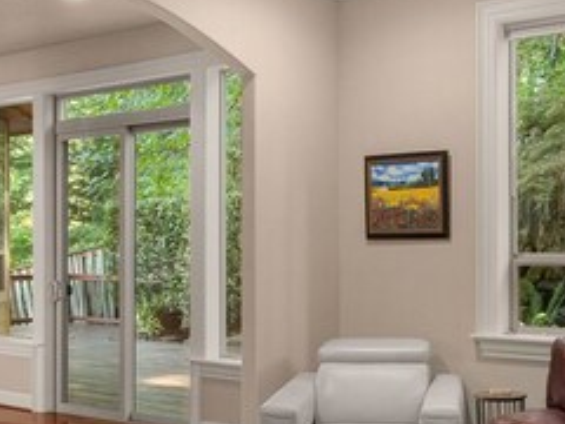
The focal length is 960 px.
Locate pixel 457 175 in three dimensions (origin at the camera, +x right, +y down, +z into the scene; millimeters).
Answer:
(972, -204, 5261)

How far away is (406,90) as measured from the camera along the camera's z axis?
5512 mm

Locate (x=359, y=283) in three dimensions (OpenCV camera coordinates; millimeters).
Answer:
(458, 427, 5695)

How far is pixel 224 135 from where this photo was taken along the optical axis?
6774mm

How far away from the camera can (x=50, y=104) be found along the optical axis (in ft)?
26.7

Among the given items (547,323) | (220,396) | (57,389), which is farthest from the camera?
(57,389)

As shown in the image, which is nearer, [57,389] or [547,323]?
[547,323]

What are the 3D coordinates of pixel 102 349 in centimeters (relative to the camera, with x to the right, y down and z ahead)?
(-138, 108, 778)

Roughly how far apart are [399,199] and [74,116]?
3.48 metres

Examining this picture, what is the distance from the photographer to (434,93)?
212 inches

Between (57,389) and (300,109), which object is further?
(57,389)

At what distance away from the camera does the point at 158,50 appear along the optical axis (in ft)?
23.3

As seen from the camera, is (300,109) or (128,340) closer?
(300,109)

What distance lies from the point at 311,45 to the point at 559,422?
2.75 m

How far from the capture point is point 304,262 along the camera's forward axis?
18.4 ft

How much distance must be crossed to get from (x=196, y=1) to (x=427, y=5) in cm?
130

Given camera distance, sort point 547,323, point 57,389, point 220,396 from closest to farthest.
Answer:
point 547,323
point 220,396
point 57,389

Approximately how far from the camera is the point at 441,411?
4.30 m

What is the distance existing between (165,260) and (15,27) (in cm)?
200

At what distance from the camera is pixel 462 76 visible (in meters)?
5.26

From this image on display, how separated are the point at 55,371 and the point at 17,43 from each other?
261 centimetres

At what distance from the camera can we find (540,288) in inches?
200

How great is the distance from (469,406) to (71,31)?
4207 millimetres
